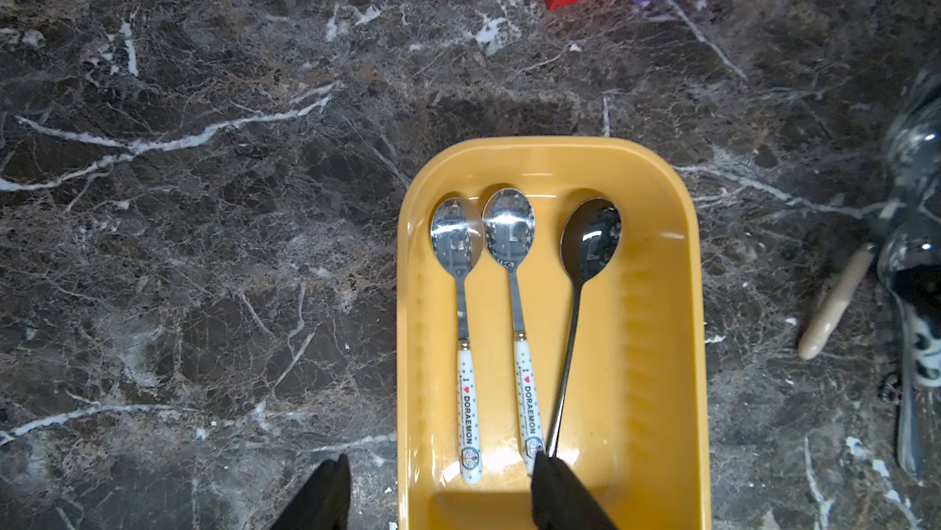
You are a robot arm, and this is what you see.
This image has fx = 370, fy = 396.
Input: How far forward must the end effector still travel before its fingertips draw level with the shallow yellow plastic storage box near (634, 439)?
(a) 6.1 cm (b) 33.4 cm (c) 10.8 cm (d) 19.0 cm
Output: c
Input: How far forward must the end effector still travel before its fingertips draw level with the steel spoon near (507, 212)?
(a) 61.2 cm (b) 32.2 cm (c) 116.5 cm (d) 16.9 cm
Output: d
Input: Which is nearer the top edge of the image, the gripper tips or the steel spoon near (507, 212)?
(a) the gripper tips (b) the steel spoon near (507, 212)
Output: b
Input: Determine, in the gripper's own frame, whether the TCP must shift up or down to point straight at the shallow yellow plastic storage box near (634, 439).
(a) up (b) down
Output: b
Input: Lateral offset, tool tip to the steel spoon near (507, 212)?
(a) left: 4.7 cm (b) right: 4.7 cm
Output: b
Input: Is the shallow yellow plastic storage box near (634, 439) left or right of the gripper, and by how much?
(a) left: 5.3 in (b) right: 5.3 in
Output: b
